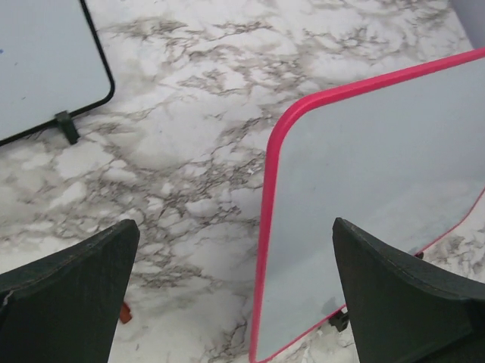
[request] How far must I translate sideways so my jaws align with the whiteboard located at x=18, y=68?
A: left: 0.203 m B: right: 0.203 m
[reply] A
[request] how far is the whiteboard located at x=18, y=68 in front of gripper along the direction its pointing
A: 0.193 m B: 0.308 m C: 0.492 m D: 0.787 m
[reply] A
